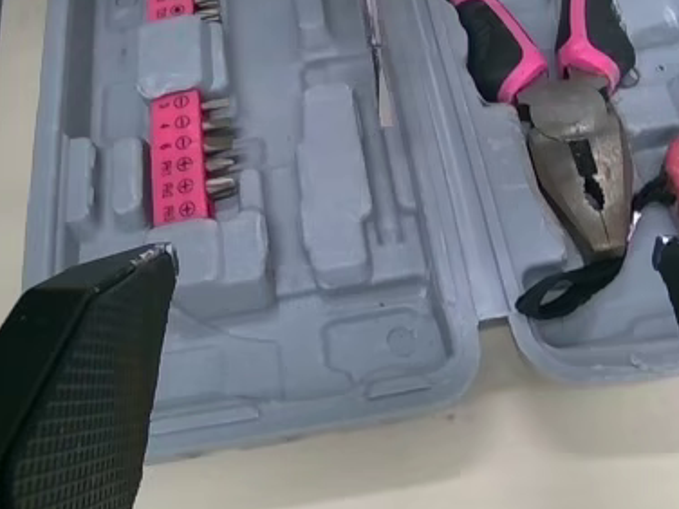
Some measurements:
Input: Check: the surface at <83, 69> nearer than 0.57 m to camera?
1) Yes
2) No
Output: 1
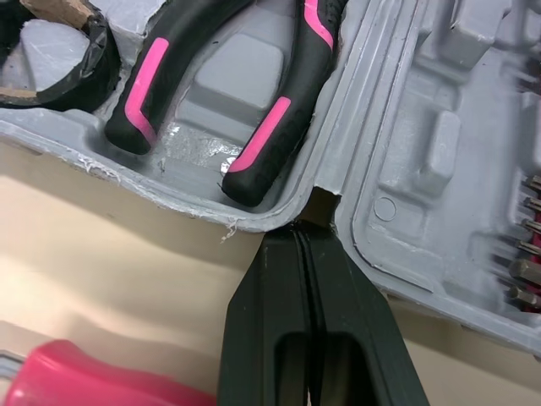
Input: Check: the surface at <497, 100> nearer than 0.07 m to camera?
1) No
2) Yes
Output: 1
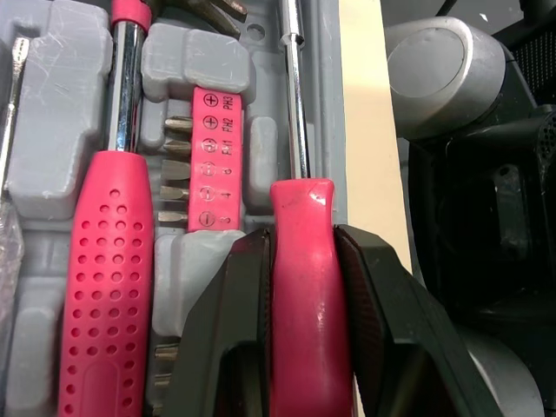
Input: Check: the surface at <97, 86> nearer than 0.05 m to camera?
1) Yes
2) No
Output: 2
